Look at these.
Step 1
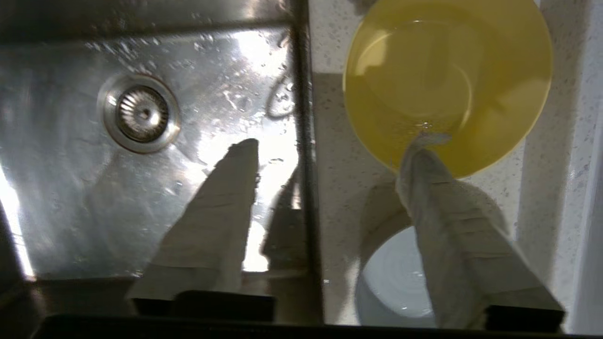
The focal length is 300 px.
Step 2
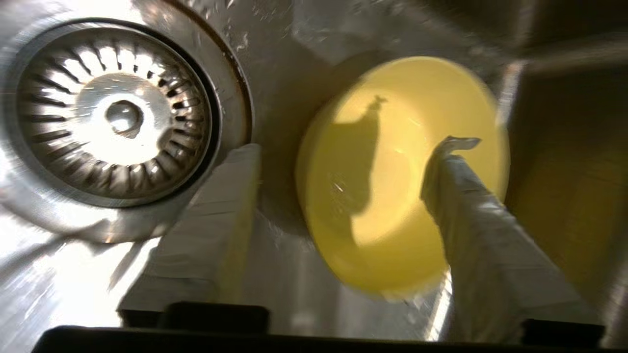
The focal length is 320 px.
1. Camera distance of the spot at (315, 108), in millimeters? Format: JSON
{"result_mm": 232}
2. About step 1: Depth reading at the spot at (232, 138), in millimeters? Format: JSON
{"result_mm": 444}
